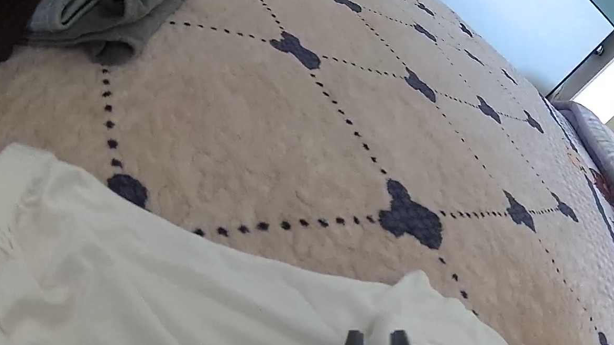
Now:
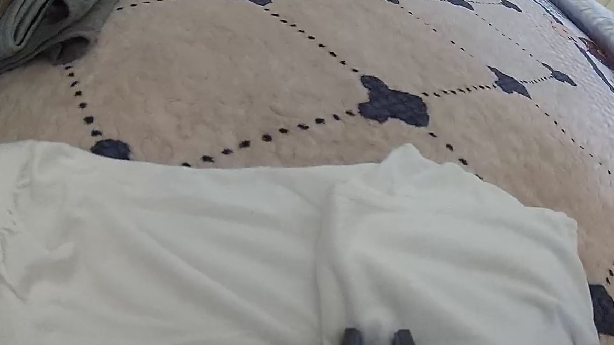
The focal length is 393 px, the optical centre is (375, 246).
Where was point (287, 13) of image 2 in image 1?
[331, 85]
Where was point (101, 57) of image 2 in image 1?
[142, 74]
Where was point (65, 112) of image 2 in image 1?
[90, 124]
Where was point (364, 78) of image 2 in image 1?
[390, 183]
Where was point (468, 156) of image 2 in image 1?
[469, 289]
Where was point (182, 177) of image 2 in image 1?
[194, 247]
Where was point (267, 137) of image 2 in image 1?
[286, 225]
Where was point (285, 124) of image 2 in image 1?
[307, 215]
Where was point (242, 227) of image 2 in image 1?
[247, 324]
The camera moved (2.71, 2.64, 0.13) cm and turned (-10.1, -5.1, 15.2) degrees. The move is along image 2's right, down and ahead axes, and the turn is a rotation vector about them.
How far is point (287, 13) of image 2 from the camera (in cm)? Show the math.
Same point in image 1: (331, 85)
Lens distortion: too large to triangulate
Depth by eye ≈ 33.7 cm
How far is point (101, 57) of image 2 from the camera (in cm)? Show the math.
Same point in image 1: (142, 74)
Lens distortion: too large to triangulate
Depth by eye ≈ 21.5 cm
